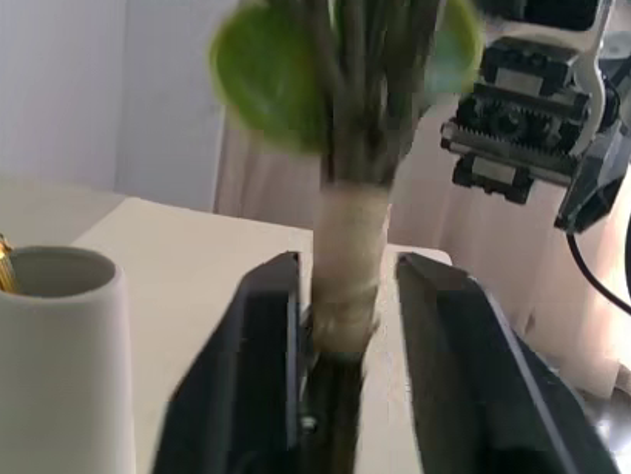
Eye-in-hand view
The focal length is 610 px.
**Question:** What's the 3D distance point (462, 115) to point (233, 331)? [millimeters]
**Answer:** 231mm

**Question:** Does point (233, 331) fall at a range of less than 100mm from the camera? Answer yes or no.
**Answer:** yes

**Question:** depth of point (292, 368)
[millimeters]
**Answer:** 68mm

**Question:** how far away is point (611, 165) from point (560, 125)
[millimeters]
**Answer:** 26mm

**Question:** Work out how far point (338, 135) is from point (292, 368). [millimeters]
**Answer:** 40mm

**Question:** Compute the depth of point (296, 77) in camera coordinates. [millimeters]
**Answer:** 94mm

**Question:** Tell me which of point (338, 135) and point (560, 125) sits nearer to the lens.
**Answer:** point (338, 135)

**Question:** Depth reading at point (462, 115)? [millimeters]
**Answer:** 282mm

